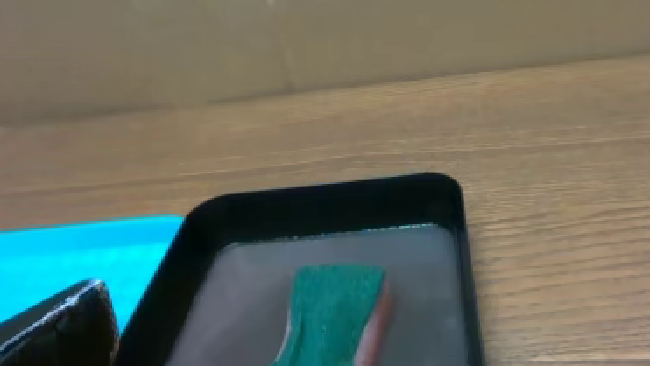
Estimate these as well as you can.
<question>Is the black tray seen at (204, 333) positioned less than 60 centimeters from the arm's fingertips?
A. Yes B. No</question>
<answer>A</answer>
